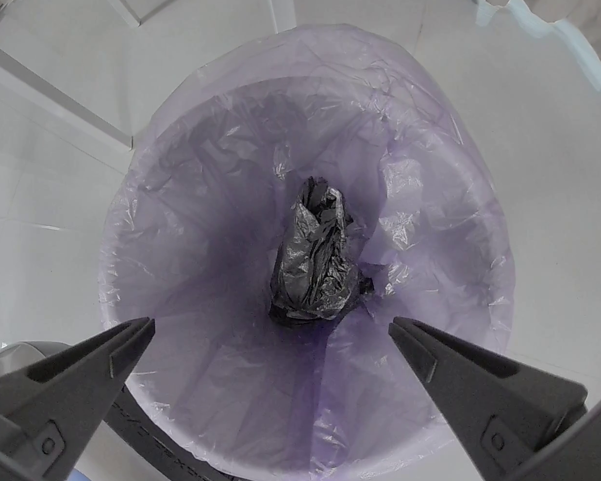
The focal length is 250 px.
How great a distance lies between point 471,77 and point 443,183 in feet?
1.349

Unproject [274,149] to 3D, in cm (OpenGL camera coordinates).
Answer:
(-1.6, 5.7, -15.1)

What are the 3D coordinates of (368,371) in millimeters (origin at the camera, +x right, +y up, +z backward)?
(47, -89, -164)

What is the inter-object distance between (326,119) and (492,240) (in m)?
0.109

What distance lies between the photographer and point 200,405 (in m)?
0.143

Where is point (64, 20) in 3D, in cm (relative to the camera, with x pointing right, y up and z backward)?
(-84.2, 76.3, -43.1)

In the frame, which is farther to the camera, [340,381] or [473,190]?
[340,381]

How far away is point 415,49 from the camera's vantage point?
0.355m

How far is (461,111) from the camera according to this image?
0.347 metres

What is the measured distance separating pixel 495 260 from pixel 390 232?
0.209ft

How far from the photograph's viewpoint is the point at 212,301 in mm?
206

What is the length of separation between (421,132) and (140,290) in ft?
0.609

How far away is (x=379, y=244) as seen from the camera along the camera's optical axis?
0.559ft

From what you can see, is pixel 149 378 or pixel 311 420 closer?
pixel 149 378

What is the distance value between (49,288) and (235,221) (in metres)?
0.538

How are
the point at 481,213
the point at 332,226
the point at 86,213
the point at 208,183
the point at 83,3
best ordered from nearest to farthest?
the point at 481,213 < the point at 208,183 < the point at 332,226 < the point at 86,213 < the point at 83,3

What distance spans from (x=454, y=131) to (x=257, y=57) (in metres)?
0.119

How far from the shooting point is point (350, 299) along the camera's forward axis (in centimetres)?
21.5

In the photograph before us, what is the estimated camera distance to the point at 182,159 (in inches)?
5.15

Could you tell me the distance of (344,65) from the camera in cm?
11.7

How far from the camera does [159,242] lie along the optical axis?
14.7 cm

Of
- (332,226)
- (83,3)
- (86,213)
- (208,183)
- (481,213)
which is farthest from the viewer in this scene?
(83,3)
